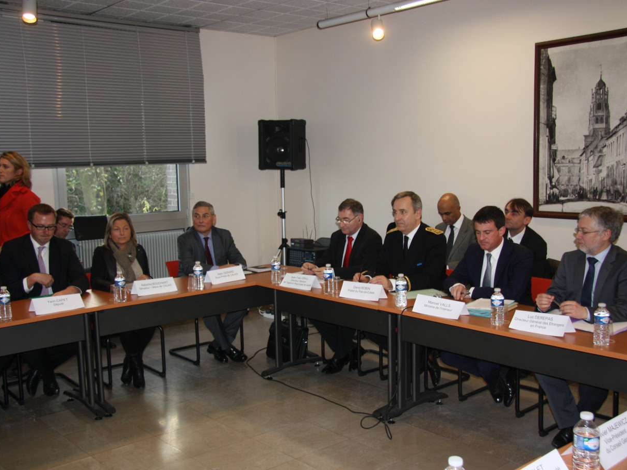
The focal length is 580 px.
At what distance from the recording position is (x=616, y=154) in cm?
450

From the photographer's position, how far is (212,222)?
4915 millimetres

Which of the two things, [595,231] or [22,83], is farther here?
[22,83]

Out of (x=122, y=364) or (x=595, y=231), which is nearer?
(x=595, y=231)

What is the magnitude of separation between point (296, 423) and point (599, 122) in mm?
3269

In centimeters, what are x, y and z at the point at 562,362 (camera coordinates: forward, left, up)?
(274, -117, -60)

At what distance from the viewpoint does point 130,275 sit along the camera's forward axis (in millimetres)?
4433

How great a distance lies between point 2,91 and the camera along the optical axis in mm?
5339

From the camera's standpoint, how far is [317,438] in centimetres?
336

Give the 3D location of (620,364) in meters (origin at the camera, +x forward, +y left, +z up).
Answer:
(2.55, -1.34, -0.57)

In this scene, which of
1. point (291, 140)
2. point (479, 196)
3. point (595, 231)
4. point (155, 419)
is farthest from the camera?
point (291, 140)

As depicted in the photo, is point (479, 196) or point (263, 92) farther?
point (263, 92)

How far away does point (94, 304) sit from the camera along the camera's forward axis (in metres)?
3.62

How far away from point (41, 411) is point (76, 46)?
12.1 feet

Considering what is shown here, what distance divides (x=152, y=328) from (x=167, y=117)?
2918 millimetres

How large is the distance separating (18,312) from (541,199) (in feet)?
13.5

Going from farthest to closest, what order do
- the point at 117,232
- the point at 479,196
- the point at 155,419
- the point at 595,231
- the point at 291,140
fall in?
the point at 291,140 → the point at 479,196 → the point at 117,232 → the point at 155,419 → the point at 595,231

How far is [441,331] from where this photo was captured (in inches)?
128

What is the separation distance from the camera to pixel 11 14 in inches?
210

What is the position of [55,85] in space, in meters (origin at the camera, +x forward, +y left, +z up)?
(5.64, 2.55, 1.48)

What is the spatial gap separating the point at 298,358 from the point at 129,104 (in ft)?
11.1

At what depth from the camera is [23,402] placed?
3.96 metres

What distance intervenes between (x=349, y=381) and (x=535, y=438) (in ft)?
4.66
